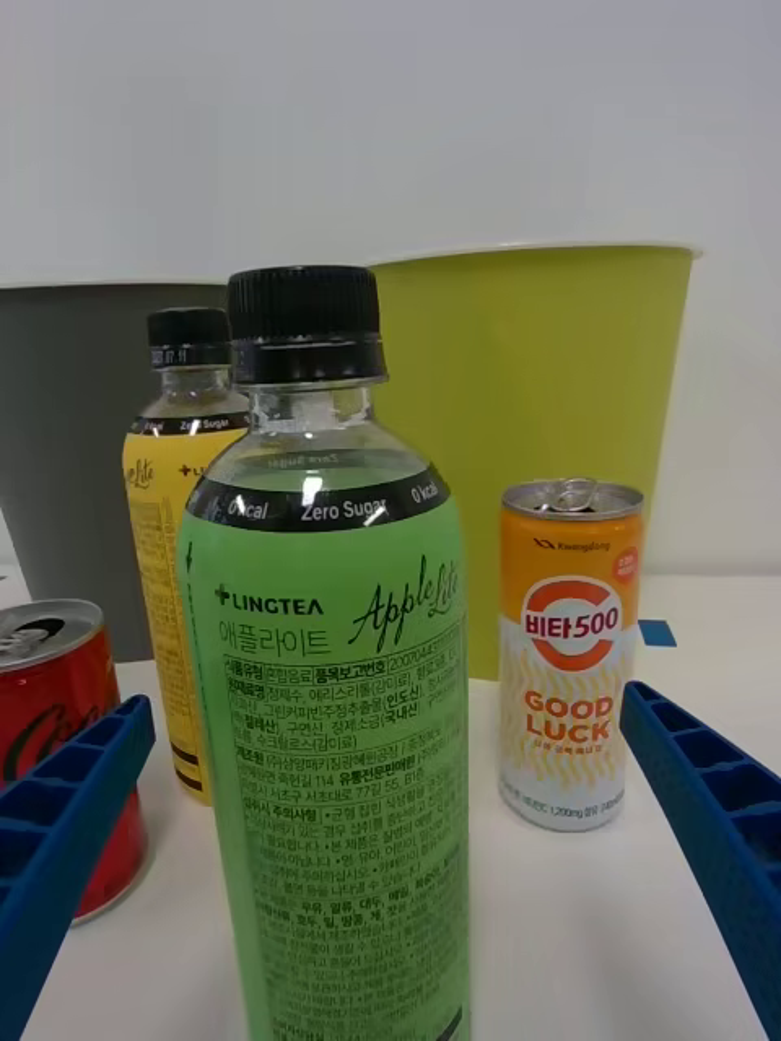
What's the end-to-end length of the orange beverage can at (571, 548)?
Approximately 0.140m.
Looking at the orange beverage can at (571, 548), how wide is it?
Approximately 0.049m.
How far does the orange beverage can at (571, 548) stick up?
Approximately 0.133m.
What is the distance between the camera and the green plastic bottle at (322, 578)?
Approximately 0.112m.
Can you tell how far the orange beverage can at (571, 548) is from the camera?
Approximately 0.218m.
